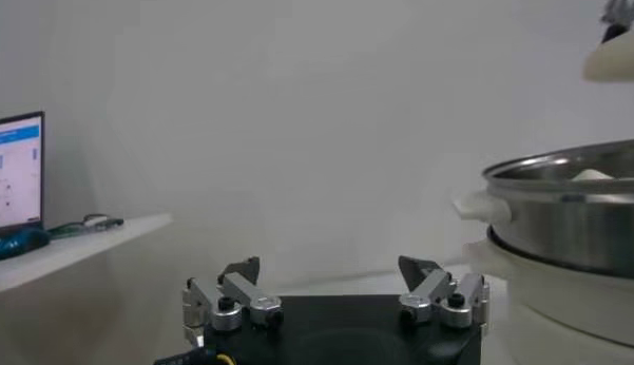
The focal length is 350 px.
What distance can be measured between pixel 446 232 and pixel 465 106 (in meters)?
0.259

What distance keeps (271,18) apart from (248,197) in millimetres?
381

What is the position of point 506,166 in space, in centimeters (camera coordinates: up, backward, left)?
(2.1, -44.6, -24.1)

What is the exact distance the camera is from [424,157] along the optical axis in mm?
715

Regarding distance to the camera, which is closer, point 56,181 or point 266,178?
point 266,178

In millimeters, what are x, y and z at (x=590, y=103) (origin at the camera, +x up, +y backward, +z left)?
(150, -672, -523)

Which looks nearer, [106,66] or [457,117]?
[457,117]

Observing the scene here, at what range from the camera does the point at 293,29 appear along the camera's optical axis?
71.7cm

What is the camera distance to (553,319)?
0.310m

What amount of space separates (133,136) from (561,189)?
2.619ft

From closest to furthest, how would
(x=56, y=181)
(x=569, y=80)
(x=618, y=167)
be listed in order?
(x=618, y=167), (x=569, y=80), (x=56, y=181)

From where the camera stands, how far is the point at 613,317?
0.263 m

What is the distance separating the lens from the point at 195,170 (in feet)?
2.528

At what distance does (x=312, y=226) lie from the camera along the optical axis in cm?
75.5

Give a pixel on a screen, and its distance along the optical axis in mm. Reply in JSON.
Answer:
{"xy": [8, 173], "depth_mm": 694}

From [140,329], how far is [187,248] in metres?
0.244

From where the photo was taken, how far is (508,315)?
15.22 inches

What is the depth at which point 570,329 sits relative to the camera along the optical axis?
296mm
